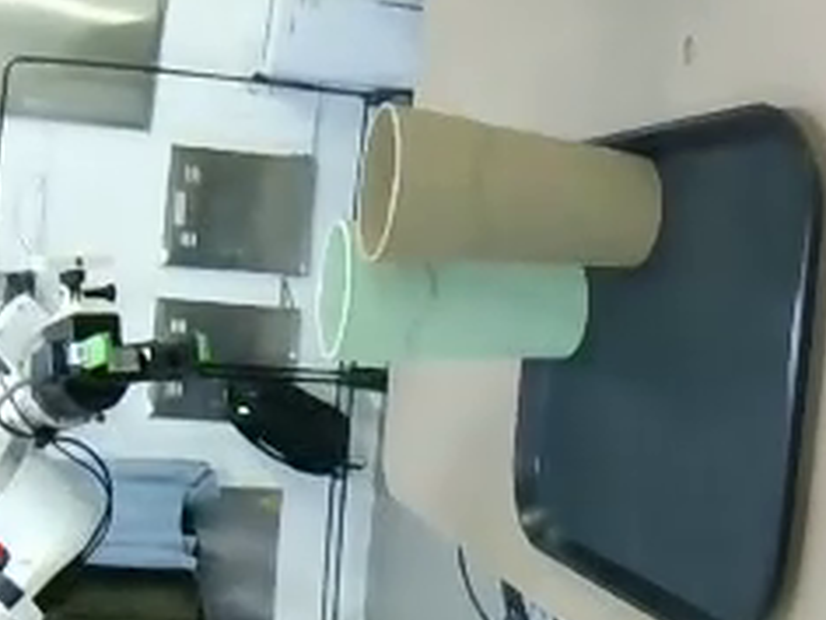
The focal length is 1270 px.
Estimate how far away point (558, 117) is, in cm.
86.6
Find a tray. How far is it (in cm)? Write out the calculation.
Position in the image: (659, 439)
Edges: (642, 607), (692, 119)
Size in pixels = sqrt((692 - 642)^2 + (607 - 119)^2) = 491 px
Real size: about 26.4 cm
Depth = focal length * real size / size in pixels = 1270 * 26.4 / 491 = 68.3 cm
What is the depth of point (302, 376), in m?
4.402
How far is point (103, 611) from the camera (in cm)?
401.9
